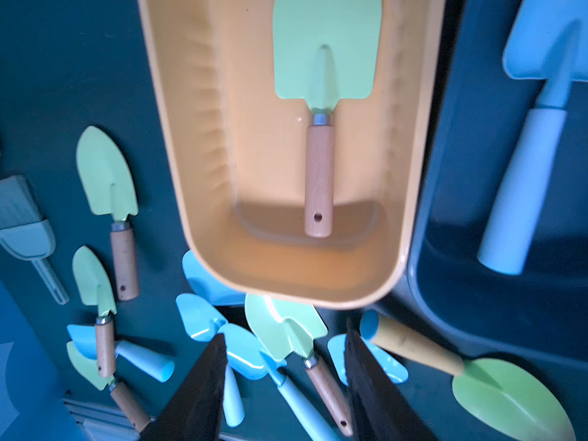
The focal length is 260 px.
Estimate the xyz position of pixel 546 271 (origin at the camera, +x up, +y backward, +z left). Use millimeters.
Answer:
(-35, -210, -190)

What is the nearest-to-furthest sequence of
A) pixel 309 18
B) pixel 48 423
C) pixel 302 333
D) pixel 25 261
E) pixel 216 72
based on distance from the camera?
pixel 309 18 < pixel 216 72 < pixel 302 333 < pixel 25 261 < pixel 48 423

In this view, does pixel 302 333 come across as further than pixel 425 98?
Yes

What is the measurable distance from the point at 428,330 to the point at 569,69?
211 millimetres

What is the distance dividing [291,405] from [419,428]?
314 millimetres

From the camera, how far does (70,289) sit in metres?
0.388

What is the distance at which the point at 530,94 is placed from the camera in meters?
0.169

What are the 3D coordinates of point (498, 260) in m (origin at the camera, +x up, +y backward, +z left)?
(-0.025, -0.188, -0.138)

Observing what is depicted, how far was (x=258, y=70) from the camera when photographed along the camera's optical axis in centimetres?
19.5

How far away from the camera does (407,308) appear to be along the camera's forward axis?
25.8 cm

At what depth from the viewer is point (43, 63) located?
244 millimetres

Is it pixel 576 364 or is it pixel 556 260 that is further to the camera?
pixel 556 260

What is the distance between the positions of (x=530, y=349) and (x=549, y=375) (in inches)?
5.05

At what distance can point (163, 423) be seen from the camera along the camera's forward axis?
0.063 m

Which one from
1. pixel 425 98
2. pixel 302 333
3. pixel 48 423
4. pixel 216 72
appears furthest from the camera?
pixel 48 423

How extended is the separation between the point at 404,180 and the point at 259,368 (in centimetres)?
28.3

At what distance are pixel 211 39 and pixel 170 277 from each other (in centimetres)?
25.2

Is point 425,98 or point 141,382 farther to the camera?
point 141,382

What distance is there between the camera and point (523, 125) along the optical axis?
17.0 cm

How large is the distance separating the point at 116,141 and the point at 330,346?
302 millimetres

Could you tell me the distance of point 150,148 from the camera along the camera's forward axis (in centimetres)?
25.3

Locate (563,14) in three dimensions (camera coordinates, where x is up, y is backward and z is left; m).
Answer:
(0.104, -0.143, -0.145)

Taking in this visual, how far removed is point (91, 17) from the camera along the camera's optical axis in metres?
0.214
